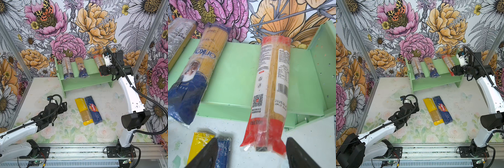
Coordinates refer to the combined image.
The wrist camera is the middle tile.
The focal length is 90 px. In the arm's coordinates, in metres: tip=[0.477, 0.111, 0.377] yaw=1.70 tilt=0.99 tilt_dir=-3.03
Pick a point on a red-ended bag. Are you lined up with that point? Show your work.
Red-ended bag: pixel (271, 81)
Going straight down, the gripper lands at: (249, 144)
Gap right in the picture ~ 0.041 m
Gap up in the picture ~ 0.100 m
Picture right, in the arm's axes = (cos(yaw), sin(yaw)) = (cos(1.70), sin(1.70)) = (-0.129, 0.992)
Picture up, in the arm's axes = (-sin(yaw), cos(yaw)) = (-0.992, -0.129)
Move = gap right * picture right + gap up * picture up = 0.041 * (-0.129, 0.992) + 0.100 * (-0.992, -0.129) = (-0.104, 0.028) m
Target = tip + move = (0.477, 0.111) + (-0.104, 0.028) = (0.373, 0.139) m
Distance to move = sqrt((-0.104)**2 + 0.028**2) = 0.108 m
Lined up (within 0.02 m)? 0.108 >= 0.02, so no
